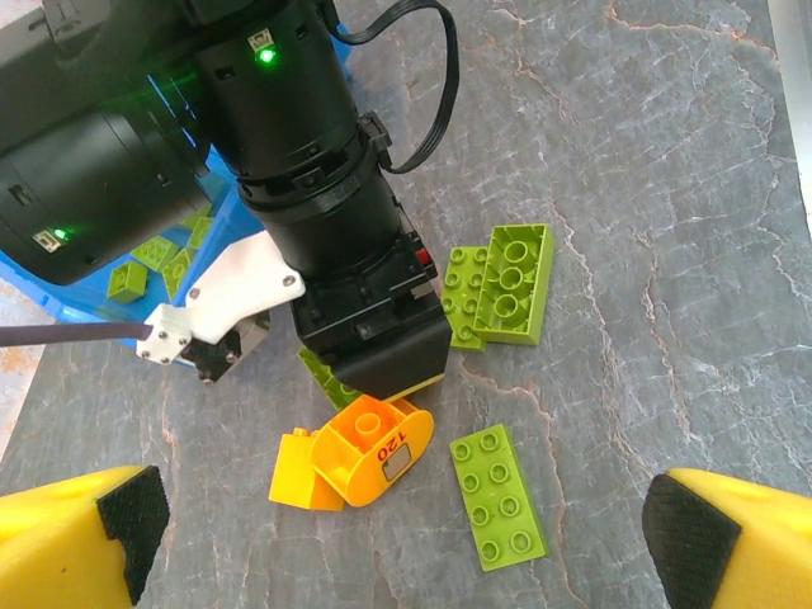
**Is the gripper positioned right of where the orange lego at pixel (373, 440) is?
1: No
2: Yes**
2: Yes

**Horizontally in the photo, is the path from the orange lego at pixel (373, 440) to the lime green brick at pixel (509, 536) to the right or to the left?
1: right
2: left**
1: right

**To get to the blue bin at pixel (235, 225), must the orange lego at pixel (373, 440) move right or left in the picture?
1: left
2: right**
1: left

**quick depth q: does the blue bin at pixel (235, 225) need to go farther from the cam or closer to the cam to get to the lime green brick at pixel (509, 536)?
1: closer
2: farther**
1: closer

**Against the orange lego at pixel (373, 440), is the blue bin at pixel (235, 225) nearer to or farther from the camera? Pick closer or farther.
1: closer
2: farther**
2: farther

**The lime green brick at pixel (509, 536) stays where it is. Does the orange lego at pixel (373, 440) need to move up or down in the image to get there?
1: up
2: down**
2: down

